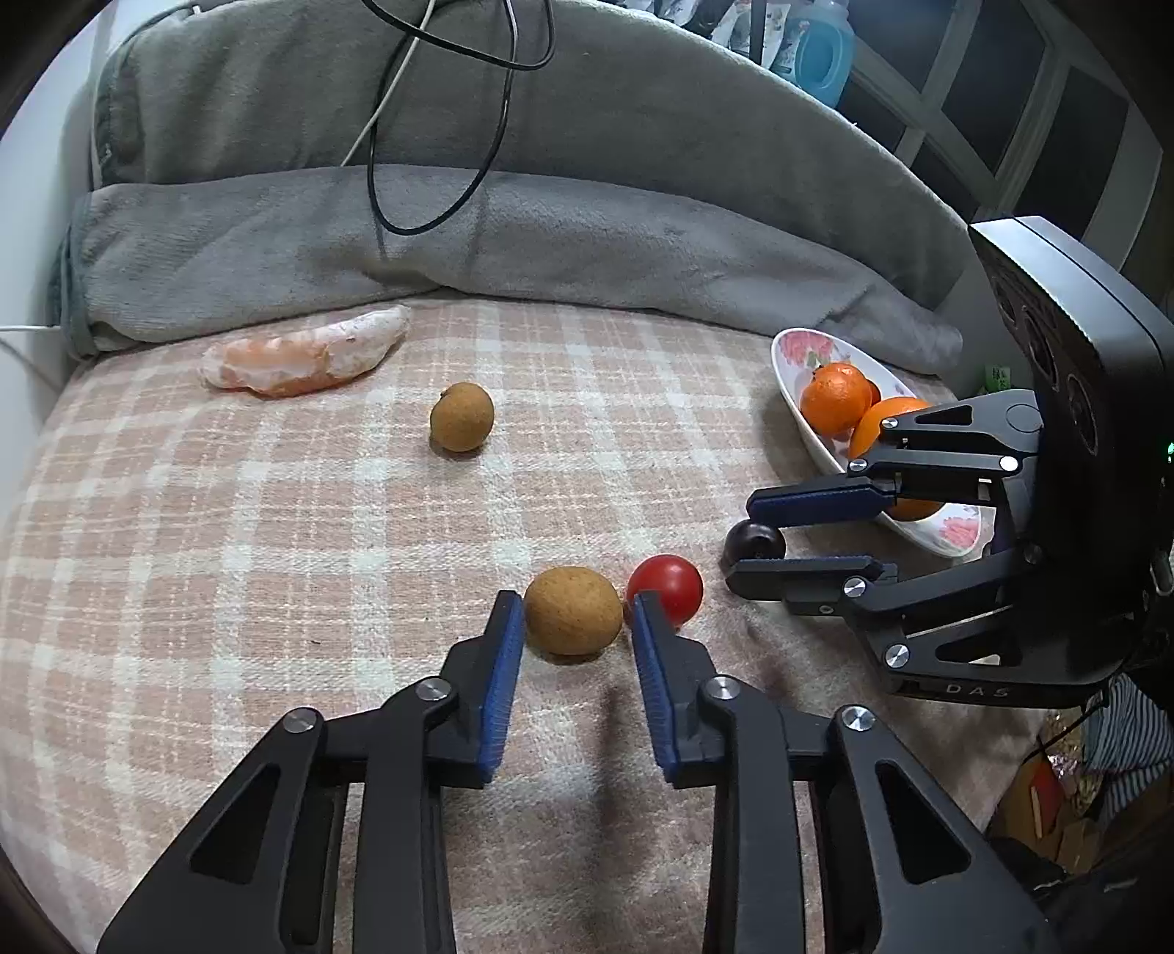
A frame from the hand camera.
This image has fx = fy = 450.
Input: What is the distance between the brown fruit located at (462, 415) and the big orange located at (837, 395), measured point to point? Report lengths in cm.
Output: 18.2 centimetres or so.
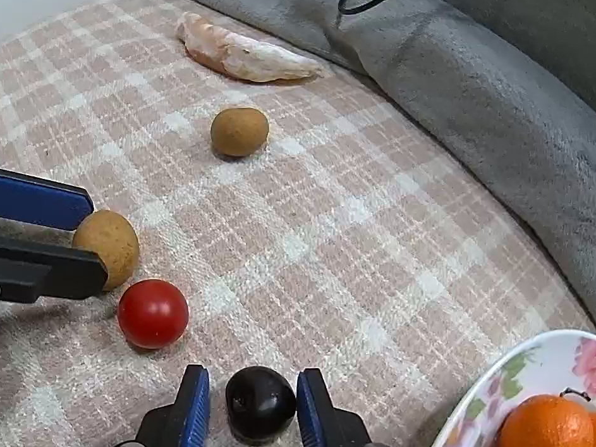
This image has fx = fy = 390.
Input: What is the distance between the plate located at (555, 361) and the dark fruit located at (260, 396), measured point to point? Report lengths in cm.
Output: 12.0 centimetres or so.
